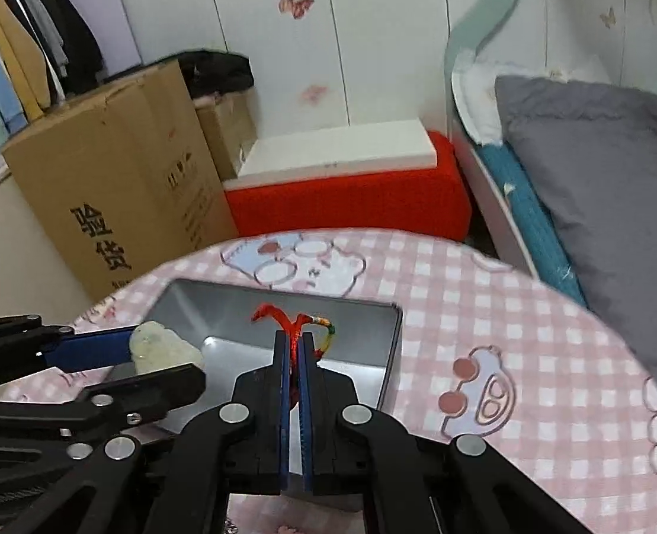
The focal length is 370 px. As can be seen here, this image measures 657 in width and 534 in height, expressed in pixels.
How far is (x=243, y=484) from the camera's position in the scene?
2.58 inches

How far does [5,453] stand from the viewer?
5.8cm

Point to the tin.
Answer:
[369, 328]

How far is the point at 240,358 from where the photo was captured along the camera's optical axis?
0.797ft

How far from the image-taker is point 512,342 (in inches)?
8.73

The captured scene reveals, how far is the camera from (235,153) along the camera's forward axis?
111.2 cm

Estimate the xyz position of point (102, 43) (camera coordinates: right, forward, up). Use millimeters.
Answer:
(-802, 962, 816)

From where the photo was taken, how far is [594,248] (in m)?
0.540

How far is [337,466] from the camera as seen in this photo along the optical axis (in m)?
0.068

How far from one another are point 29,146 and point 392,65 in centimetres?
114.0

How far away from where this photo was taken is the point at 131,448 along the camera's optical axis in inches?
2.40

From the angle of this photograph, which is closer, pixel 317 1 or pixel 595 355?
pixel 595 355

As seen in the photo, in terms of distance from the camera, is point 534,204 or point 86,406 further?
point 534,204

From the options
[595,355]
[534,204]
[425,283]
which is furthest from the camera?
[534,204]

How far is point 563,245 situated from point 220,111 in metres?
0.965

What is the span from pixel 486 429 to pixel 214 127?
1035 millimetres

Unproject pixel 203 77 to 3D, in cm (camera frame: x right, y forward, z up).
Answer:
(-35.2, 91.7, 54.9)

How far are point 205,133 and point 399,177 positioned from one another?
588mm
